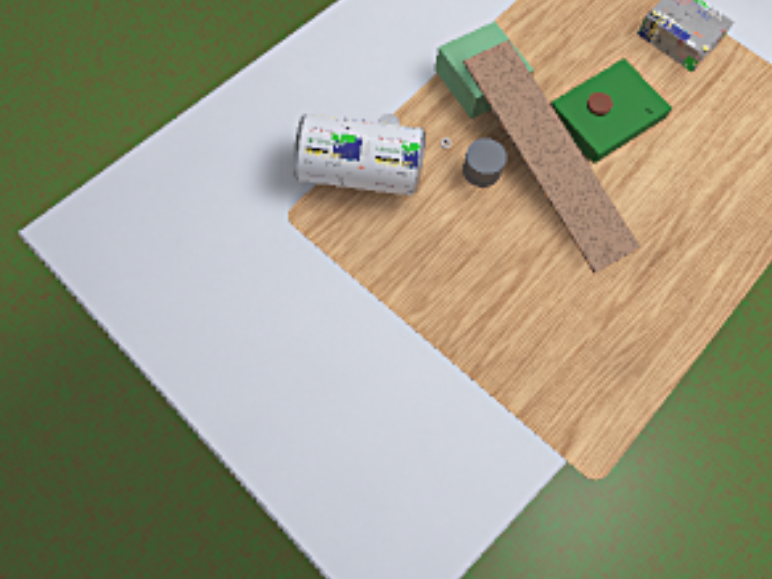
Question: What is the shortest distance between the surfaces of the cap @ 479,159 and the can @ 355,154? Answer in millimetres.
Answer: 42 mm

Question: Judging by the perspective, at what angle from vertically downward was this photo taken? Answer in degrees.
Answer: 22°

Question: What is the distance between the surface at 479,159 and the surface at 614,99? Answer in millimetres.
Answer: 170 mm

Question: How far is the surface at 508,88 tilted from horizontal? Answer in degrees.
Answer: 11°

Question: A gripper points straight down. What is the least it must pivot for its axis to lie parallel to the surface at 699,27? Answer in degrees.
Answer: 89°

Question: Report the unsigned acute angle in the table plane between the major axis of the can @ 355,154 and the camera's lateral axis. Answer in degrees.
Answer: 7°

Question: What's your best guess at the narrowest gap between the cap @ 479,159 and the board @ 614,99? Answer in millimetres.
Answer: 82 mm

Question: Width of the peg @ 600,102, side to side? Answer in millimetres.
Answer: 26 mm

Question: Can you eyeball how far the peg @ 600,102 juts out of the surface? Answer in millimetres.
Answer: 6 mm

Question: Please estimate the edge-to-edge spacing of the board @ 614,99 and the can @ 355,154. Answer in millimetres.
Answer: 146 mm

